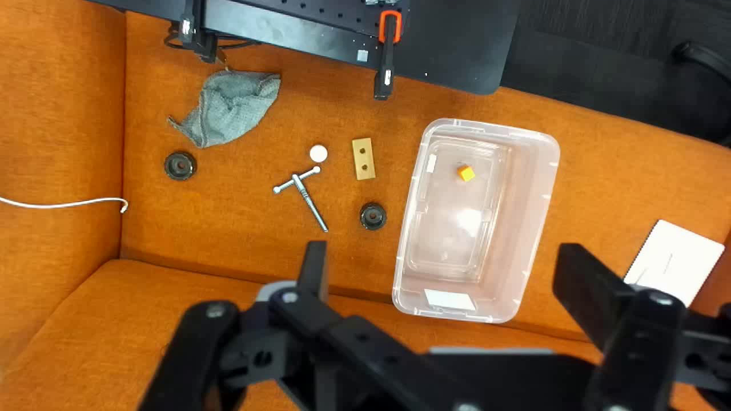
Operator: Tell me the actual length of the storage box at [531, 211]. In millimeters, please.
Robot: 422mm
Operator: Let's figure out how wide the grey cloth at [231, 105] is. In millimeters, please.
Robot: 130mm
Operator: width of the storage box at [531, 211] in millimeters?
Robot: 279mm
Operator: I want the one farther from the camera, the notebook at [673, 260] or the storage box at [531, 211].
Robot: the notebook
Operator: How long is the grey cloth at [231, 105] in millimeters?
Robot: 202mm
Operator: distance from camera to the wooden block at [363, 159] in millimeters?
Robot: 897mm
Operator: Along the viewing direction, how far away is the grey cloth at [231, 105] in millimeters?
Robot: 852mm
